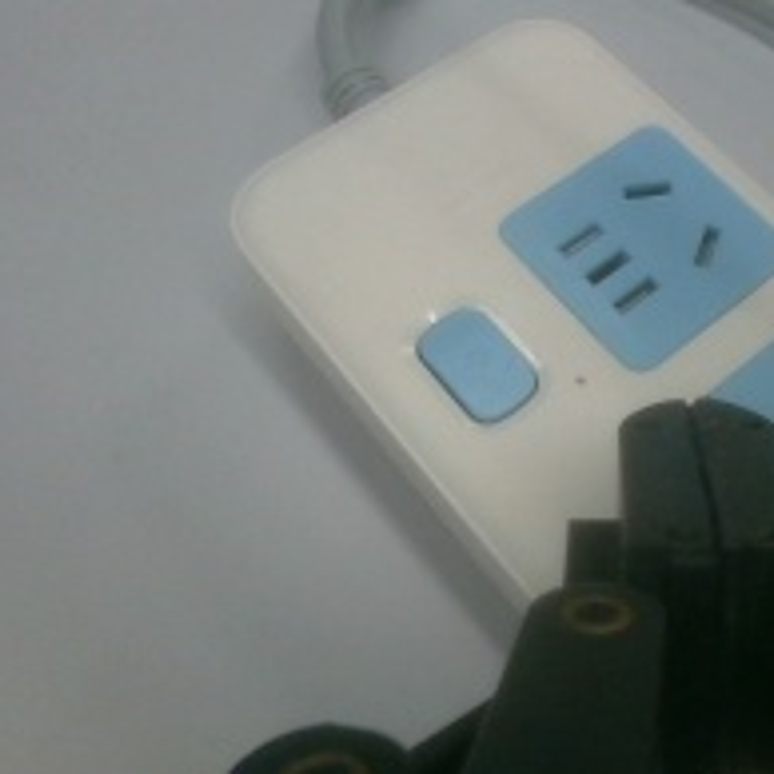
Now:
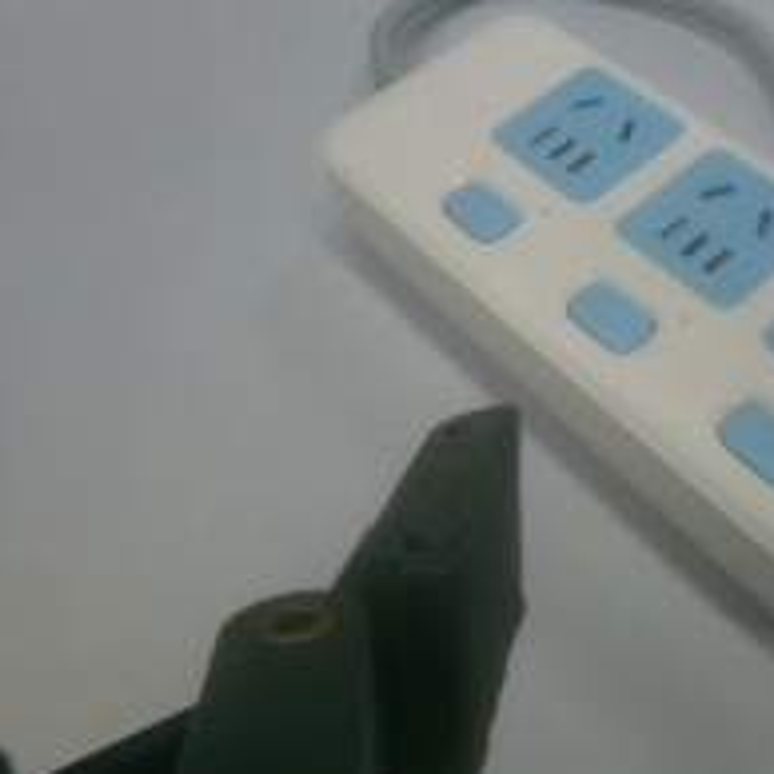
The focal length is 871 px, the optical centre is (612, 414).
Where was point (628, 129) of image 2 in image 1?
[707, 244]
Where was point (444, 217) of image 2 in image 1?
[421, 369]
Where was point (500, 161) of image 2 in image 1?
[512, 278]
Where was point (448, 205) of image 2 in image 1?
[428, 348]
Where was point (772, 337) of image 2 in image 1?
out of view
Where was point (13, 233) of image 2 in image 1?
out of view
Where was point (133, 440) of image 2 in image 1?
out of view
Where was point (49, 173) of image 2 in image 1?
out of view
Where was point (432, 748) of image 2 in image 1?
on the gripper
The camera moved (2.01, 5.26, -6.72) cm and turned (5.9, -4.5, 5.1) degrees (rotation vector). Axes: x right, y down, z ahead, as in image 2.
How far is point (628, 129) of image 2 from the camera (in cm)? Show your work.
In image 1: (707, 244)
Lens distortion: small
Without the rotation = (707, 244) rotated by (-5.9, 4.5, -5.1) degrees = (763, 323)
Disparity in y = 323 − 129 = 194 px
Pixels from centre = 323 − 414 = -91 px
Depth = (focal length × move down − pixels from centre × move ahead) / disparity = (871 × 5.26 − (-91) × (-6.72)) / 194 = (4581.46 − 611.52) / 194 = 3969.94 / 194 = 20.5 cm
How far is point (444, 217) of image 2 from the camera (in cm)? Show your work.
In image 1: (421, 369)
Lens distortion: small
Without the rotation = (421, 369) rotated by (-5.9, 4.5, -5.1) degrees = (492, 473)
Disparity in y = 473 − 217 = 256 px
Pixels from centre = 473 − 414 = 59 px
Depth = (focal length × move down − pixels from centre × move ahead) / disparity = (871 × 5.26 − 59 × (-6.72)) / 256 = (4581.46 − (-396.48)) / 256 = 4977.94 / 256 = 19.4 cm
